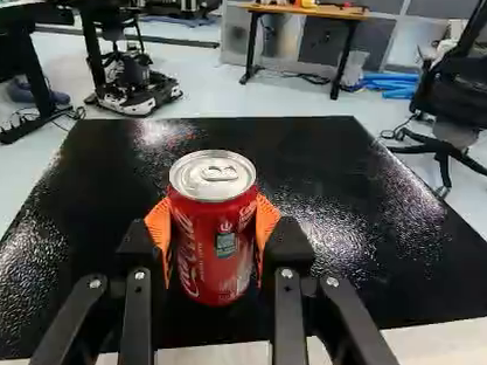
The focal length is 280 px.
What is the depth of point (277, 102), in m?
2.517
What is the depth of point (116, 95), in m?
2.215
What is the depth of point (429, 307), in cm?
21.8
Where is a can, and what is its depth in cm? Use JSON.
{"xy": [211, 183], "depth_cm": 16.8}
